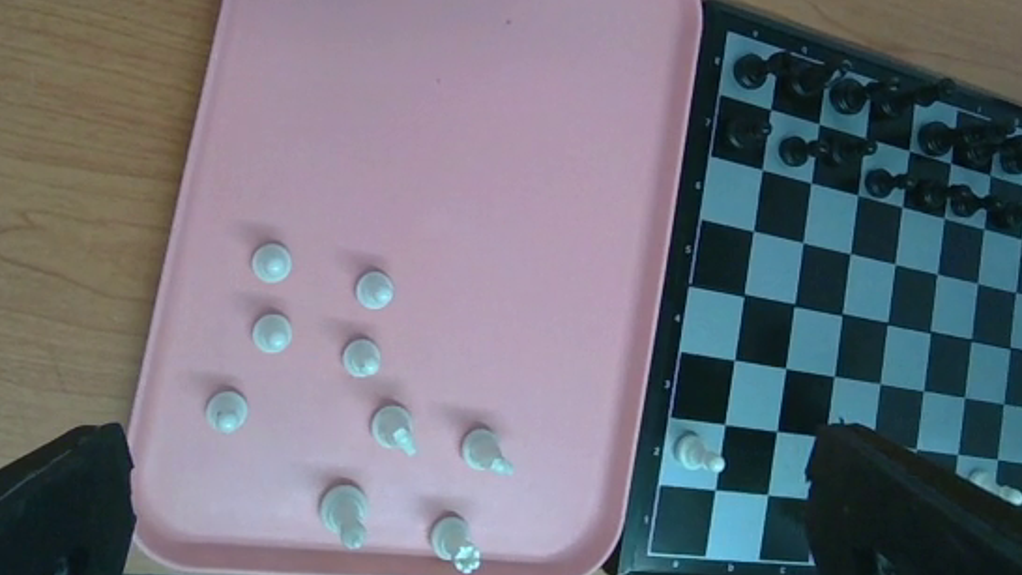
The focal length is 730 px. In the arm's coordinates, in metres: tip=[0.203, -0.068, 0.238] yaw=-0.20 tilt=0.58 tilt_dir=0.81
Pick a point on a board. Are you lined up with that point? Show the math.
Board: pixel (828, 304)
Going straight down, the gripper lands at: (293, 315)
Error right in the image ~ 0.269 m
Error up in the image ~ -0.002 m
Image right, in the arm's axes = (cos(yaw), sin(yaw)) = (cos(-0.20), sin(-0.20)) = (0.980, -0.199)
Image up, in the arm's axes = (-sin(yaw), cos(yaw)) = (0.199, 0.980)
Move = error right * image right + error up * image up = 0.269 * (0.980, -0.199) + (-0.002) * (0.199, 0.980) = (0.263, -0.055) m
New position = tip + move = (0.203, -0.068) + (0.263, -0.055) = (0.466, -0.123) m
Distance to move = sqrt(0.263**2 + (-0.055)**2) = 0.269 m
Lined up (within 0.02 m)? 0.269 >= 0.02, so no
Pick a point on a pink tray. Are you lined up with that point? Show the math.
Pink tray: pixel (444, 98)
Going straight down, the gripper lands at: (293, 315)
Error right in the image ~ 0.064 m
Error up in the image ~ 0.095 m
Image right, in the arm's axes = (cos(yaw), sin(yaw)) = (cos(-0.20), sin(-0.20)) = (0.980, -0.199)
Image up, in the arm's axes = (-sin(yaw), cos(yaw)) = (0.199, 0.980)
Move = error right * image right + error up * image up = 0.064 * (0.980, -0.199) + 0.095 * (0.199, 0.980) = (0.082, 0.080) m
New position = tip + move = (0.203, -0.068) + (0.082, 0.080) = (0.285, 0.012) m
Distance to move = sqrt(0.082**2 + 0.080**2) = 0.115 m
Lined up (within 0.02 m)? 0.115 >= 0.02, so no
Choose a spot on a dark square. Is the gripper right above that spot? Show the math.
Dark square: pixel (723, 248)
Going straight down, the gripper lands at: (293, 315)
Error right in the image ~ 0.204 m
Error up in the image ~ 0.028 m
Image right, in the arm's axes = (cos(yaw), sin(yaw)) = (cos(-0.20), sin(-0.20)) = (0.980, -0.199)
Image up, in the arm's axes = (-sin(yaw), cos(yaw)) = (0.199, 0.980)
Move = error right * image right + error up * image up = 0.204 * (0.980, -0.199) + 0.028 * (0.199, 0.980) = (0.205, -0.013) m
New position = tip + move = (0.203, -0.068) + (0.205, -0.013) = (0.408, -0.081) m
Distance to move = sqrt(0.205**2 + (-0.013)**2) = 0.205 m
Lined up (within 0.02 m)? 0.205 >= 0.02, so no
